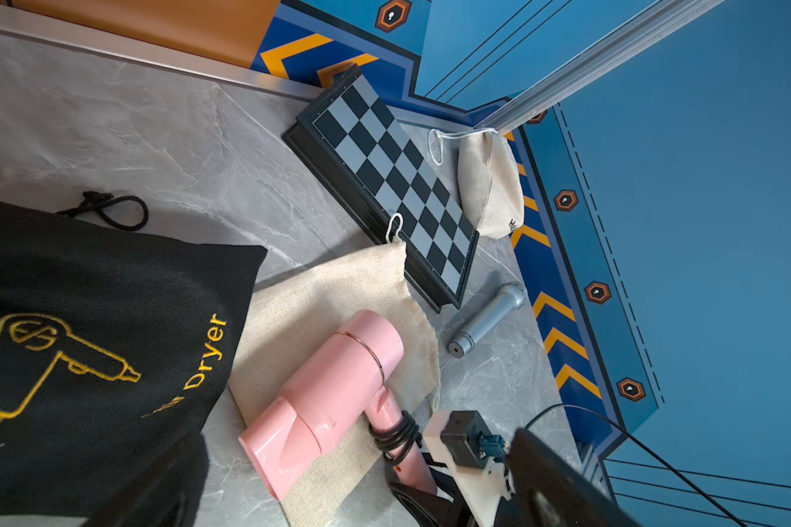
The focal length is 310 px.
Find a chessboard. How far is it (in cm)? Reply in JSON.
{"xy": [346, 137], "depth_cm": 38.1}
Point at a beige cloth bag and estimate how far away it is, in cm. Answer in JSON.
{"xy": [300, 309], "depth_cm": 32.7}
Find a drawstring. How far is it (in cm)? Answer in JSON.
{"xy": [97, 200], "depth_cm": 23.6}
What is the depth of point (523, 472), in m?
0.09
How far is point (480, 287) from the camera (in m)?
0.57
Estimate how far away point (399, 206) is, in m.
0.41
